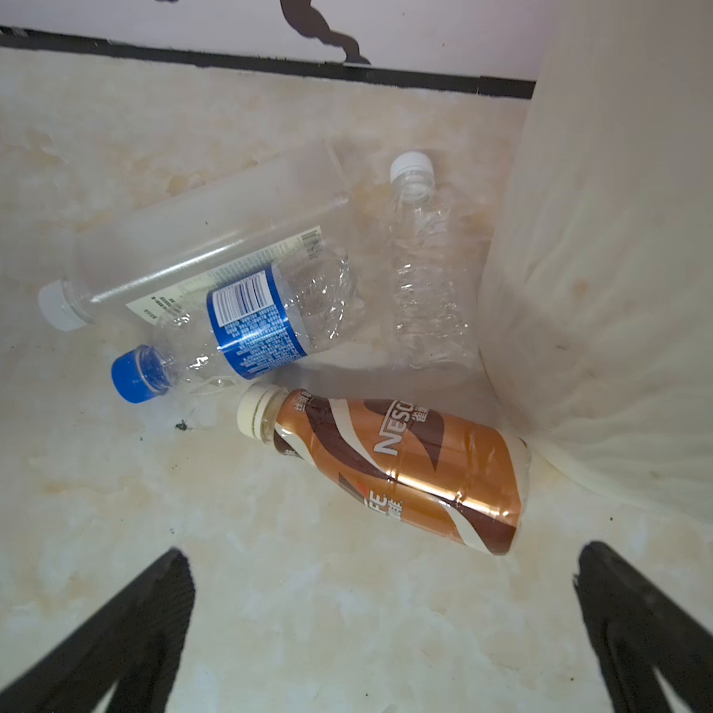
Leave the rightmost of the two items and take the other. Which one gets taken, the blue-capped bottle at pixel (278, 315) or the white cap at pixel (61, 315)? Answer in JSON.
=> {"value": "the white cap"}
If something is placed just left of the brown-labelled bottle at pixel (433, 469) in the picture, is it on the side of the brown-labelled bottle at pixel (433, 469) that faces the white cap at pixel (61, 315)? Answer in JSON.
=> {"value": "yes"}
A point further along the ray from the brown-labelled bottle at pixel (433, 469) past the blue-capped bottle at pixel (278, 315) lies on which side of the blue-capped bottle at pixel (278, 315), left or right? Answer in JSON.
=> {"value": "left"}
